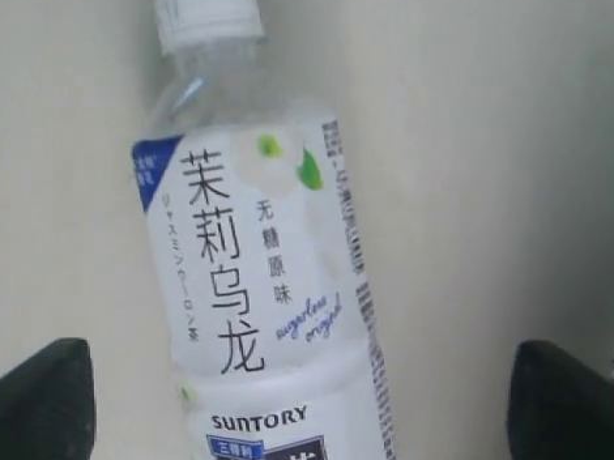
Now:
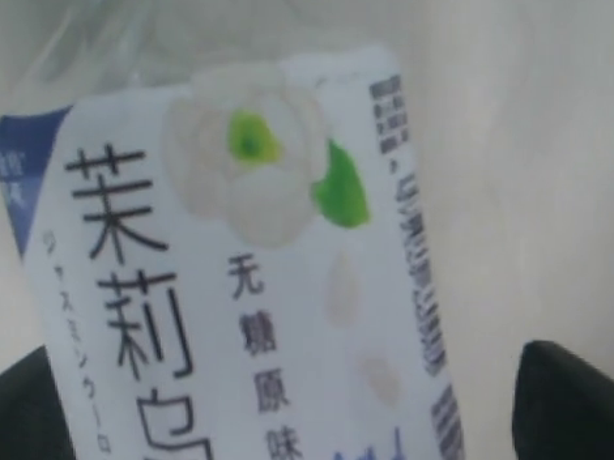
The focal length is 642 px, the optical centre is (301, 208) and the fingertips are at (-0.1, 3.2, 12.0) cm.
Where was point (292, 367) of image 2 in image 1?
[286, 255]
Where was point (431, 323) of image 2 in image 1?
[355, 247]
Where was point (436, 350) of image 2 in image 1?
[359, 261]
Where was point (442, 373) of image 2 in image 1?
[362, 274]
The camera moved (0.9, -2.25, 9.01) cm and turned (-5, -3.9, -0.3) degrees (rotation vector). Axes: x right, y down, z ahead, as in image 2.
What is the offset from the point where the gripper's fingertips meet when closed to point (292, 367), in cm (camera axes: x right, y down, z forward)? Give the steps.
In image 1: (286, 255)
Lens distortion: small
Without the rotation = (286, 255) rotated by (5, 3.9, 0.3) degrees = (330, 199)
Parallax in y = 199 - 367 = -168 px
Pixels from centre = 199 - 208 = -9 px
Depth = (focal length * move down - pixels from centre * move ahead) / parallax = (642 * (-2.25) - (-9) * 9.01) / (-168) = (-1444.5 - (-81.09)) / (-168) = -1363.41 / (-168) = 8.1 cm
Right of the camera = (x - centre x) * depth / focal length = (292 - 301) * 8.1 / 642 = -0.1 cm
Down from the camera = (y - centre y) * depth / focal length = (367 - 208) * 8.1 / 642 = 2.0 cm
From the fingertips = (right, down, depth) - fingertips = (-0.1, 2.0, 8.1) - (-0.1, 3.2, 12.0) = (0.0, -1.2, -3.9) cm
Between the fingers? no
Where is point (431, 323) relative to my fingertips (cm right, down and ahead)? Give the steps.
In image 1: (355, 247)
Lens distortion: small
Without the rotation = (355, 247) rotated by (5, 3.9, 0.3) degrees = (399, 191)
Parallax in y = 191 - 323 = -132 px
Pixels from centre = 191 - 208 = -17 px
Depth = (focal length * move down - pixels from centre * move ahead) / parallax = (642 * (-2.25) - (-17) * 9.01) / (-132) = (-1444.5 - (-153.17)) / (-132) = -1291.33 / (-132) = 9.8 cm
Right of the camera = (x - centre x) * depth / focal length = (431 - 301) * 9.8 / 642 = 2.0 cm
Down from the camera = (y - centre y) * depth / focal length = (323 - 208) * 9.8 / 642 = 1.8 cm
From the fingertips = (right, down, depth) - fingertips = (2.0, 1.8, 9.8) - (-0.1, 3.2, 12.0) = (2.1, -1.4, -2.2) cm
Between the fingers? no
